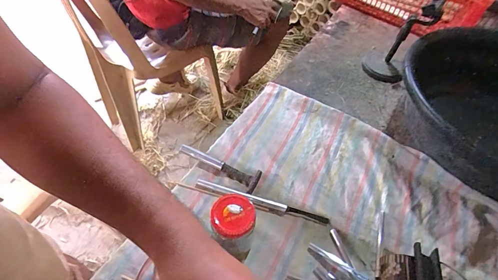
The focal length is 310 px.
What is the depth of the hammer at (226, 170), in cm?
58.6
